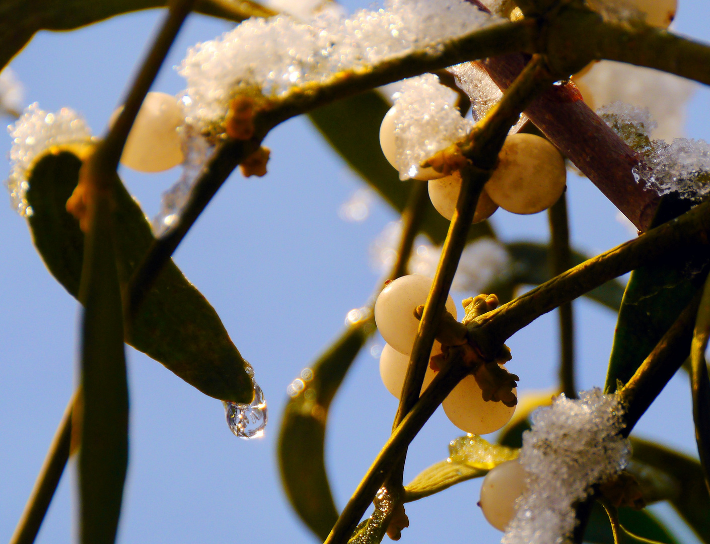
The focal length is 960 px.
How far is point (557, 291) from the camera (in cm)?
8.5
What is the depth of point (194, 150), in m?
0.083
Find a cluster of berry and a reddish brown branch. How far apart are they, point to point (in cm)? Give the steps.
Cluster of berry: at (506, 184), depth ≈ 10.0 cm
Reddish brown branch: at (583, 142), depth ≈ 9.7 cm
Offset in the image plane ≈ 0.8 cm
Depth offset = 10.0 − 9.7 = 0.3 cm
Straight-line distance = √(offset in the image plane² + depth offset²) = √(0.8² + 0.3²) = 0.9 cm
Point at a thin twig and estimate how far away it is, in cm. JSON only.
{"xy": [564, 309], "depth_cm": 13.2}
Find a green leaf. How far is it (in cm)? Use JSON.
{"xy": [169, 296], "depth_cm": 9.1}
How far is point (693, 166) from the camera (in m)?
0.092
